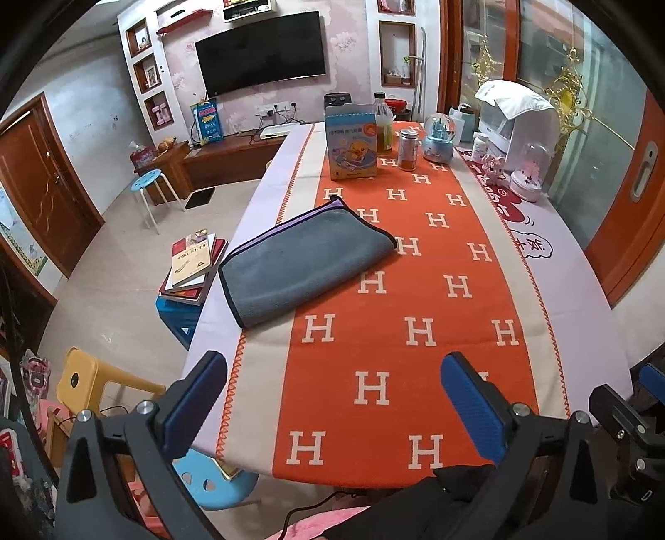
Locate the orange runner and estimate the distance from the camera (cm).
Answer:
[416, 299], 39.2 cm

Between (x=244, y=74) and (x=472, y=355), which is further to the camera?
(x=244, y=74)

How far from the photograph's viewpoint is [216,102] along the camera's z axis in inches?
71.42

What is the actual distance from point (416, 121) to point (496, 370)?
2.14 m

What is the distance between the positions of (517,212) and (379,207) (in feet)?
1.24

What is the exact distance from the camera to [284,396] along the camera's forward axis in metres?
0.32

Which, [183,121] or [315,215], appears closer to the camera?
[315,215]

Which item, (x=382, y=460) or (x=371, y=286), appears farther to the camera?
(x=371, y=286)

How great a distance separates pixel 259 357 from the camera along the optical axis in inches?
13.93

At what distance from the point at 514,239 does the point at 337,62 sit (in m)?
2.10

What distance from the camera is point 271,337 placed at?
1.220 ft

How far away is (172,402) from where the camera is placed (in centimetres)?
6.5

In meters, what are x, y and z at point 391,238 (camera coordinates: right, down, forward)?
(0.106, -0.075, 0.437)

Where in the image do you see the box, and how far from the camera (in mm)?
[351, 143], 547 mm

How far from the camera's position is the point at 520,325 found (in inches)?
13.31

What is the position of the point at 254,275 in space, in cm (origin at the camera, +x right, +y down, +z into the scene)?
(-13.4, -1.0, 43.5)

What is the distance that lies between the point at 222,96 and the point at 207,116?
238 mm

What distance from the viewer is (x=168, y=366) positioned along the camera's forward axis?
1128 millimetres

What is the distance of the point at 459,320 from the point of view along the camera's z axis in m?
0.36
